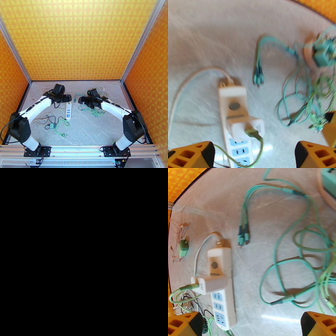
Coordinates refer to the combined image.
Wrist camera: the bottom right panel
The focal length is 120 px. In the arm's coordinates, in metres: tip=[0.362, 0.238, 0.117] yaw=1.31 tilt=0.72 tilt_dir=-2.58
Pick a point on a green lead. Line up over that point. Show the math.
Green lead: at (184, 288)
Where the gripper would land: (289, 287)
Gap right in the picture: about -0.134 m
Gap up in the picture: about 0.001 m
Picture right, in the arm's axes = (cos(yaw), sin(yaw)) = (cos(1.31), sin(1.31)) = (0.258, 0.966)
Picture up, in the arm's axes = (-sin(yaw), cos(yaw)) = (-0.966, 0.258)
Move = gap right * picture right + gap up * picture up = -0.134 * (0.258, 0.966) + 0.001 * (-0.966, 0.258) = (-0.036, -0.129) m
Target = tip + move = (0.362, 0.238) + (-0.036, -0.129) = (0.326, 0.109) m
Length of the move = sqrt((-0.036)^2 + (-0.129)^2) = 0.134 m
Lined up already (within 0.02 m)? 0.134 >= 0.02, so no
